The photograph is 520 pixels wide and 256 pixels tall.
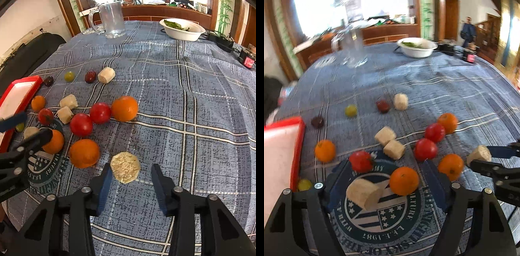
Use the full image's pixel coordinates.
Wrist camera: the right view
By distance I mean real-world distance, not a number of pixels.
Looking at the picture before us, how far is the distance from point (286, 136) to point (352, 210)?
8.77 inches

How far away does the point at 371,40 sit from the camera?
33.86 inches

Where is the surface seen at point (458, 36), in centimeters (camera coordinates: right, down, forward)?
(268.2, -357.8, 321.4)

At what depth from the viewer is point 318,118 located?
0.211m

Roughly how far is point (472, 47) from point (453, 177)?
534 mm

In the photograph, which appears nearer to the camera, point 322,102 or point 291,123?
point 291,123

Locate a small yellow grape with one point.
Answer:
(304,184)

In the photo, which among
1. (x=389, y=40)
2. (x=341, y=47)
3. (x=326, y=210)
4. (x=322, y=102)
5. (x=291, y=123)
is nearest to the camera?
(x=326, y=210)

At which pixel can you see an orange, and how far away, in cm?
[404,180], 12.7 cm

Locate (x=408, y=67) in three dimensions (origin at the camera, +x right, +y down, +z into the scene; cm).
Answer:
(4.8, -17.0, 31.0)

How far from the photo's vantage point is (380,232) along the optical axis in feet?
0.360

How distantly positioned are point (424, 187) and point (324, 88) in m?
0.357

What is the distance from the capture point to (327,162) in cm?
17.2

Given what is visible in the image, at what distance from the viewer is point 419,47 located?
40.9cm

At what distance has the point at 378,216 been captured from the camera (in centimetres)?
12.4

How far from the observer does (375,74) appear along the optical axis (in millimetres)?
299

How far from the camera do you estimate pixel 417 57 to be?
1.283 ft

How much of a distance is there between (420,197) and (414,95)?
0.200 m

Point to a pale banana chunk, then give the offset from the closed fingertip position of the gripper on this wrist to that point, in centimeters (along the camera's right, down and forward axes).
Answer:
(364, 193), offset (-2.5, 3.6, -1.4)

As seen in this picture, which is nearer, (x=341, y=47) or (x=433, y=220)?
(x=433, y=220)
